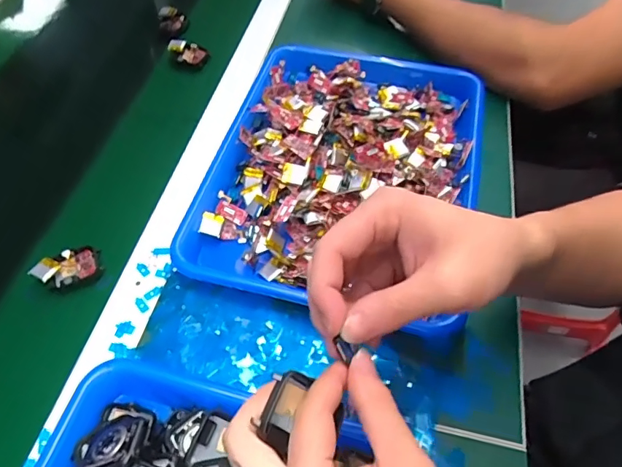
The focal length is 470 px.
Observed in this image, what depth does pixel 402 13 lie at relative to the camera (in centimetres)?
61.6

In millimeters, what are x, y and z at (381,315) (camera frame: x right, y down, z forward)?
(34, 41, 234)

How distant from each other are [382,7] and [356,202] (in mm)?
336

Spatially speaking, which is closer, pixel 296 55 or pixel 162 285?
pixel 162 285

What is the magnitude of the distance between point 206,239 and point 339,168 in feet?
0.456

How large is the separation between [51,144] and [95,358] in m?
1.223

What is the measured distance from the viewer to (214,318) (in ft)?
1.273

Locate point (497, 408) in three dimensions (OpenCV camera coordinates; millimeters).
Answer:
(137, 129, 351)

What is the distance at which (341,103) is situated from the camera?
51.3cm

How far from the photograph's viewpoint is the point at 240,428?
0.218 metres

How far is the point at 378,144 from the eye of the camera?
1.392 feet

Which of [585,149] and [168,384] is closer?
[168,384]

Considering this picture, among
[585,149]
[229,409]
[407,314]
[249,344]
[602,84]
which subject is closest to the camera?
[407,314]

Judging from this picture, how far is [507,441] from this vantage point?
33.9 cm

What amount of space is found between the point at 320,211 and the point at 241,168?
10.5 cm

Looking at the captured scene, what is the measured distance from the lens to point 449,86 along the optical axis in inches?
21.44

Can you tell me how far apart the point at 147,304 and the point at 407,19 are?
488 millimetres

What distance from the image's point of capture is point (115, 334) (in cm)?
37.6

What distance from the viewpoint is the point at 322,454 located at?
0.195 meters

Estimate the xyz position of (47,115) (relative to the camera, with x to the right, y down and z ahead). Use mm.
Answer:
(-769, -343, 1316)

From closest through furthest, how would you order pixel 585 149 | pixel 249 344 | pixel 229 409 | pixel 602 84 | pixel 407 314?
pixel 407 314 → pixel 229 409 → pixel 249 344 → pixel 602 84 → pixel 585 149

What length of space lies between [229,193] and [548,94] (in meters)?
0.361
